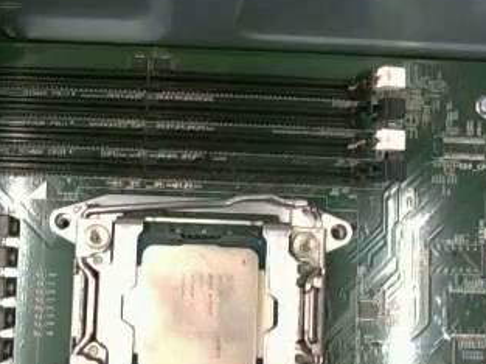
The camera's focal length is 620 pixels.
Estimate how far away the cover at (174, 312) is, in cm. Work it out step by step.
True size ≈ 8.4 cm
Opposite edges: (72, 310), (326, 315)
Size in the image = √((326 - 72)² + (315 - 310)²) = 254 px
Depth = focal length × true size / size in the image = 620 × 8.4 / 254 = 20.5 cm
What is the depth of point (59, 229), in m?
0.208
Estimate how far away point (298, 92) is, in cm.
21.2
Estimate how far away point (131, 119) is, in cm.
21.2
